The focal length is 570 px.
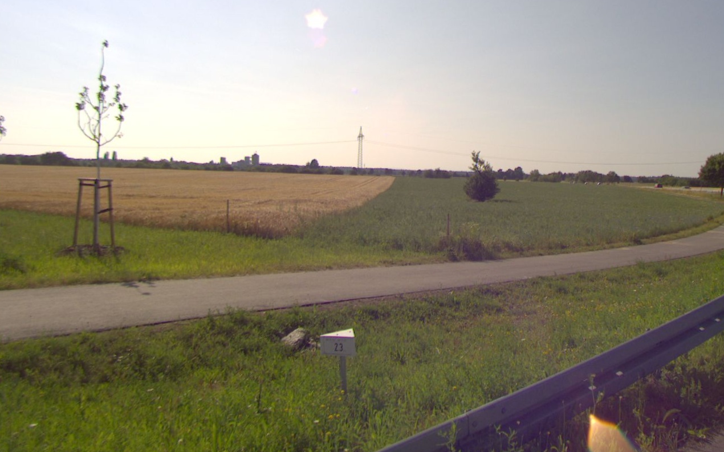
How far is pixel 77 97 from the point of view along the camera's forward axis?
14538 millimetres

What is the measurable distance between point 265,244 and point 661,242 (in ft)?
62.2

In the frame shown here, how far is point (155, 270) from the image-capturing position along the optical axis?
1165cm

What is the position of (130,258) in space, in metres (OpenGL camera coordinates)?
(-5.24, -0.69, -13.63)

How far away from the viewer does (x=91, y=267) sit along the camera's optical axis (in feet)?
38.5

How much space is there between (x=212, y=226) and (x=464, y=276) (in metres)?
11.0

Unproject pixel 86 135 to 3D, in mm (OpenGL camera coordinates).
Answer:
(-6639, 2156, -14366)

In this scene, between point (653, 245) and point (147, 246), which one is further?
point (653, 245)

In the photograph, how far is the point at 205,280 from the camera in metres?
10.7

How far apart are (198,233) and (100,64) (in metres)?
6.27

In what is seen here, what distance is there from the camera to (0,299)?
8732 mm

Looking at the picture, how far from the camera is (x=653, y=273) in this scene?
14546mm

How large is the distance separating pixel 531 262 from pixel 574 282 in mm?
3820

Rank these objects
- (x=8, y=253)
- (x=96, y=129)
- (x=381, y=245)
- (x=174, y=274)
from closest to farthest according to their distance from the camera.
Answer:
(x=174, y=274) → (x=8, y=253) → (x=96, y=129) → (x=381, y=245)

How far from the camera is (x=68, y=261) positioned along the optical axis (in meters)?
12.7

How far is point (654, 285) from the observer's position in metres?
12.1

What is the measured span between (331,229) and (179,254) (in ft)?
21.5

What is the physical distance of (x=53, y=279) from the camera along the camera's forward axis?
34.2ft

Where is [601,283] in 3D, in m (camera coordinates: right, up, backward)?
(5.43, -1.26, -12.47)

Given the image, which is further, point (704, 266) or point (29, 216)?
point (29, 216)

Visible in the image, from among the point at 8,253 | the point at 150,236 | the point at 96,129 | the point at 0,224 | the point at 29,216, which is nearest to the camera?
the point at 8,253

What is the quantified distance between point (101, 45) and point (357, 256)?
8.27 meters

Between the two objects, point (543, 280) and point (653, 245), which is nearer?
point (543, 280)
